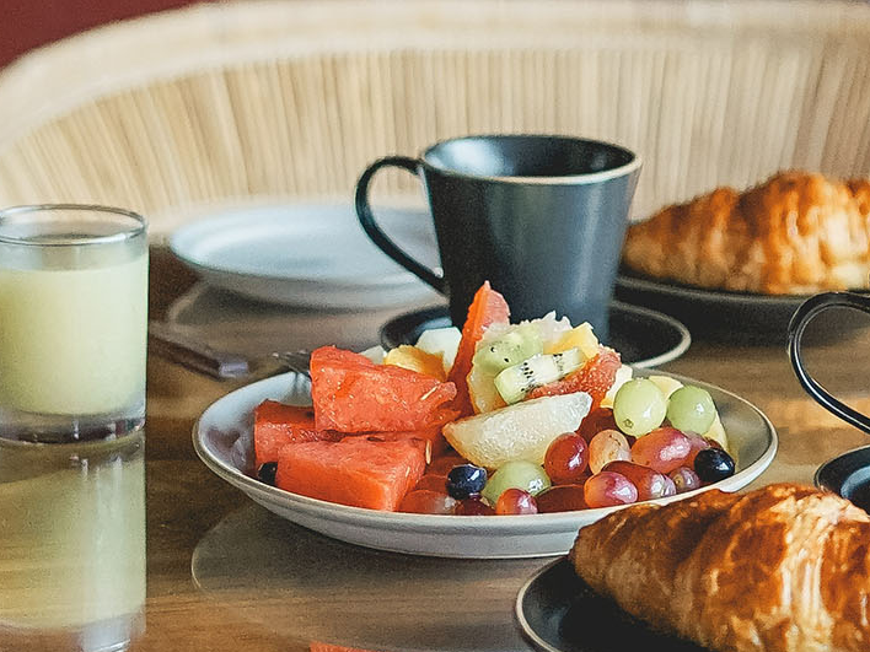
Length of the fruit salad plate located at (442, 531) (longest side)? Round it. Spell it out.
=> Twenty centimetres.
Distance of the fruit salad plate located at (442, 531) relative to the croissant located at (809, 585)? Round it. Spell it out.
=> Eighteen centimetres.
